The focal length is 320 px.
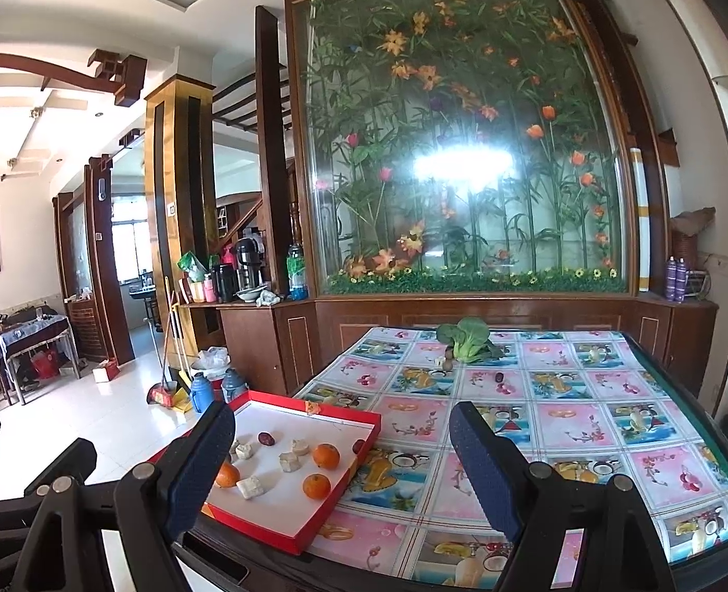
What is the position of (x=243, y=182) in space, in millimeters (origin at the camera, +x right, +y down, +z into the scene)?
(-2151, -2094, 5283)

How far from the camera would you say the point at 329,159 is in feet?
5.343

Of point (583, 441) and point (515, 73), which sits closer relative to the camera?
point (583, 441)

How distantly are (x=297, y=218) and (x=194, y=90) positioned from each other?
1435mm

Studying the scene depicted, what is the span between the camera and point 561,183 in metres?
1.300

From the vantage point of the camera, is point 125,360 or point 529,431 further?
point 125,360

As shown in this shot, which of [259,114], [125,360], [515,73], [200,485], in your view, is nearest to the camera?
[200,485]

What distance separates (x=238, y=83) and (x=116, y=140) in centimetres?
137.4

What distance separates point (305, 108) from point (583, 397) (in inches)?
71.68

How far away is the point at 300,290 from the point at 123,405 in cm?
174.0

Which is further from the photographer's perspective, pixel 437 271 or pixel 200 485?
pixel 437 271

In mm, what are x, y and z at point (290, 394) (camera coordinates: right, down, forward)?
(-416, 563, 1737)

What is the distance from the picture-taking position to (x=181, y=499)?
0.206 ft

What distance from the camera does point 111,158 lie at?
2.350 m

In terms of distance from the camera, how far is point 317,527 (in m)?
0.259

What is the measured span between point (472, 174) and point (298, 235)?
3.423 ft

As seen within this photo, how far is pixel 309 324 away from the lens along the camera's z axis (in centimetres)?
172.4

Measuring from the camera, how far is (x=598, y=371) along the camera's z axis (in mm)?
540

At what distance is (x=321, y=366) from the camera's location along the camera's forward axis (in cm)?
178.4

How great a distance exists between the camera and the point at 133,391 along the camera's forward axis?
2.111 m

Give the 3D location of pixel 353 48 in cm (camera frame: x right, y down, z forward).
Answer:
(-3.2, -141.1, 142.5)

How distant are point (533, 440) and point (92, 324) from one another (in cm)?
408.4

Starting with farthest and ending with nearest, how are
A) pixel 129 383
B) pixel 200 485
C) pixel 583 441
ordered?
pixel 129 383 > pixel 583 441 > pixel 200 485
